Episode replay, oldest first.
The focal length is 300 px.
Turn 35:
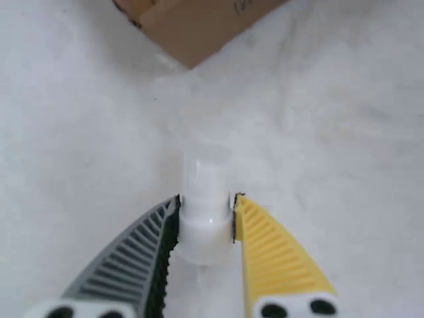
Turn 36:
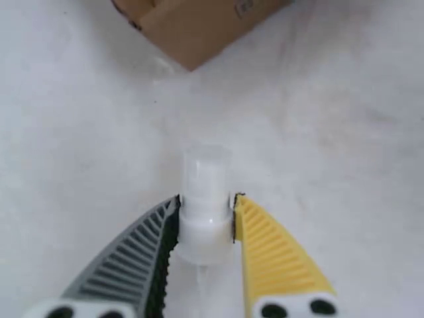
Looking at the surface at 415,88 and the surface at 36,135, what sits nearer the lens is the surface at 415,88.
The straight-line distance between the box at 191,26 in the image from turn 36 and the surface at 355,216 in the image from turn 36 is 109 mm.
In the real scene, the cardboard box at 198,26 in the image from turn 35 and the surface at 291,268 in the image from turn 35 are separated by 97 mm, point to point.
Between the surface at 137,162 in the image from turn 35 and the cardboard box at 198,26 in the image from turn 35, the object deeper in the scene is the surface at 137,162 in the image from turn 35.
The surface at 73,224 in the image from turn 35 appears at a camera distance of 181 mm.
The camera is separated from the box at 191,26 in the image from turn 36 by 118 mm.
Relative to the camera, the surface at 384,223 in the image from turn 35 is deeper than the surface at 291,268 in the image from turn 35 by 45 mm.
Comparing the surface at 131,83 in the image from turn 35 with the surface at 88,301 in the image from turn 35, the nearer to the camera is the surface at 88,301 in the image from turn 35.
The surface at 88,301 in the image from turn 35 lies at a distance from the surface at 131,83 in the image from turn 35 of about 125 mm.
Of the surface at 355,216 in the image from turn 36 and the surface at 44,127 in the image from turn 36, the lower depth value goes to the surface at 355,216 in the image from turn 36.
